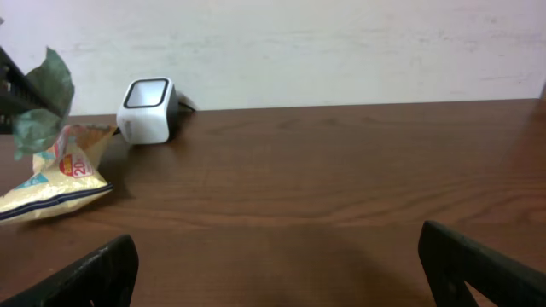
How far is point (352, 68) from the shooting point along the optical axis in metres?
0.561

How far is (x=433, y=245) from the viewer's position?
8.6 centimetres

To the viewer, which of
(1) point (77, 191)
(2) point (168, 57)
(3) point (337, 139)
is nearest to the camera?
(1) point (77, 191)

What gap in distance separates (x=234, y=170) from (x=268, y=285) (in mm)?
193

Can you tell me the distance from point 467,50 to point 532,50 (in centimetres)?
12.5

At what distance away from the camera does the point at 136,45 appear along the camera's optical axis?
1.796 feet

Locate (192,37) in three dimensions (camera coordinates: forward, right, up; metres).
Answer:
(0.537, -0.152, 0.223)

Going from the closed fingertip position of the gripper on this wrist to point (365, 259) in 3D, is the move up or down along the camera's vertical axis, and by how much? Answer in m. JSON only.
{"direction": "down", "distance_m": 0.071}

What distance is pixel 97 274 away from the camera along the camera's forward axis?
0.074 m

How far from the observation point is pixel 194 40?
0.540 meters

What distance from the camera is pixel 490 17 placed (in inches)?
19.91

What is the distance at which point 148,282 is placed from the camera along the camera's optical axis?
0.264 metres

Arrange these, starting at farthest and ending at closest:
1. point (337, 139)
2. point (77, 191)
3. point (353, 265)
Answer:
1. point (337, 139)
2. point (77, 191)
3. point (353, 265)

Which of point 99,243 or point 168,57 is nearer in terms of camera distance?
point 99,243

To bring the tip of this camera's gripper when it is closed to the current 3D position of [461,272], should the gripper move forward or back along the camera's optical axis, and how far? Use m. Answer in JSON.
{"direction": "back", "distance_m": 0.020}

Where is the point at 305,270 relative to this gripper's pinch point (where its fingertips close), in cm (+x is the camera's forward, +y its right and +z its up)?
(17.1, 3.4, -7.9)

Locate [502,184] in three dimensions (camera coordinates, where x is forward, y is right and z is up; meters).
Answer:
(0.357, 0.302, -0.042)

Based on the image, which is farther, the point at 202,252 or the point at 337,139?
the point at 337,139

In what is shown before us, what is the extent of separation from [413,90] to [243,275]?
0.519 meters

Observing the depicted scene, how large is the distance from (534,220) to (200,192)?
394mm

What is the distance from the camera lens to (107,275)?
7.9 cm

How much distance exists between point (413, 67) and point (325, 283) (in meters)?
0.485

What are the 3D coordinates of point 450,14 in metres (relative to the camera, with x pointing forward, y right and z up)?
(0.504, 0.330, 0.254)

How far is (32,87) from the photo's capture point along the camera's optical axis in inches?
10.68

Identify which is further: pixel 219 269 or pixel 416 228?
pixel 416 228

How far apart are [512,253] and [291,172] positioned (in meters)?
0.256

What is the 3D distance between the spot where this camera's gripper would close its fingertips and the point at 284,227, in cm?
22.6
